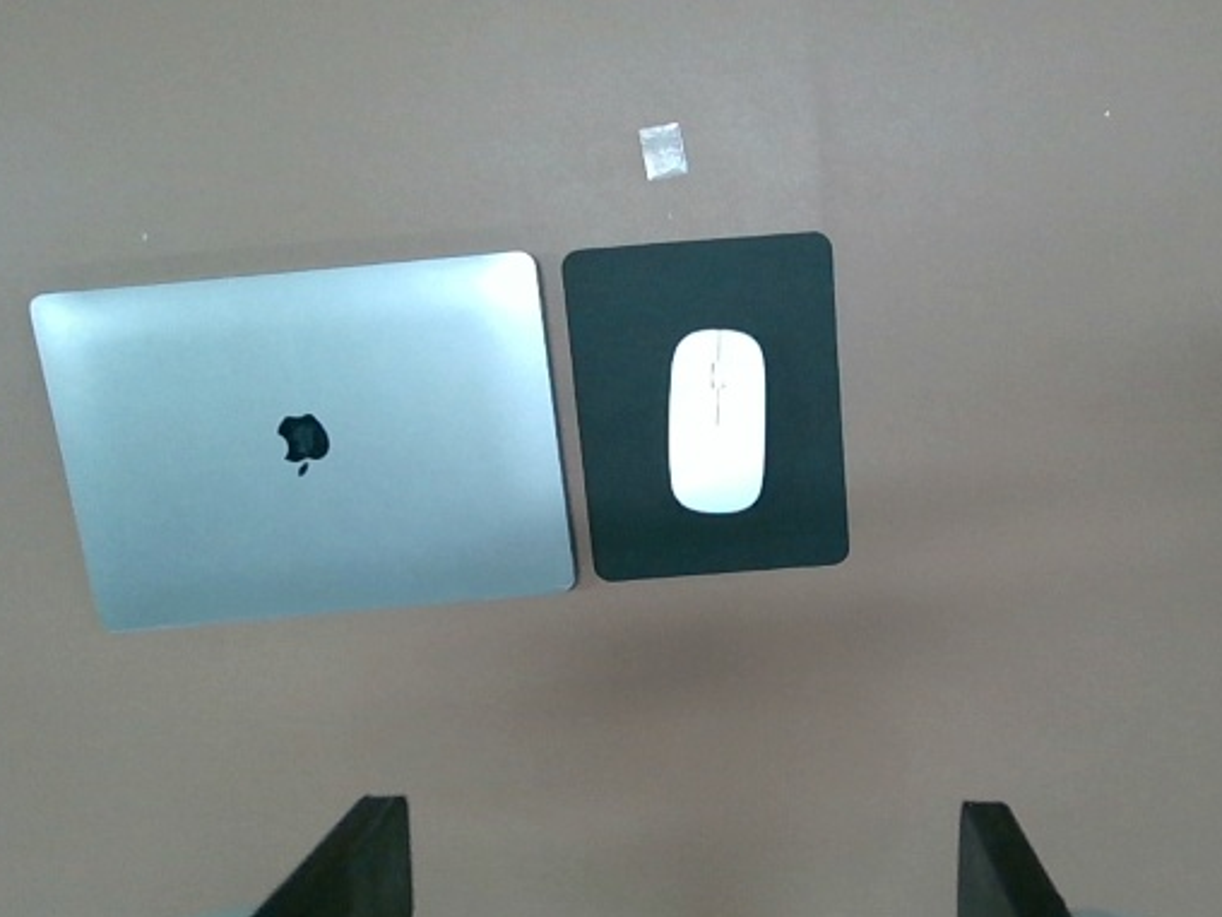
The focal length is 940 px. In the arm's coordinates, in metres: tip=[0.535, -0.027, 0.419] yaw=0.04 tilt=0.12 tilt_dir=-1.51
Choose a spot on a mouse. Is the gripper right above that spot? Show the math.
Mouse: pixel (715, 419)
Going straight down, the gripper lands at: (727, 432)
Offset right in the image: about -0.007 m
Offset up in the image: about 0.007 m
Image right, in the arm's axes = (cos(yaw), sin(yaw)) = (cos(0.04), sin(0.04)) = (0.999, 0.040)
Image up, in the arm's axes = (-sin(yaw), cos(yaw)) = (-0.040, 0.999)
Move = offset right * image right + offset up * image up = -0.007 * (0.999, 0.040) + 0.007 * (-0.040, 0.999) = (-0.007, 0.007) m
Target = tip + move = (0.535, -0.027) + (-0.007, 0.007) = (0.528, -0.020) m
Distance to move = sqrt((-0.007)^2 + 0.007^2) = 0.010 m
Lined up (within 0.02 m)? 0.010 < 0.02, so yes
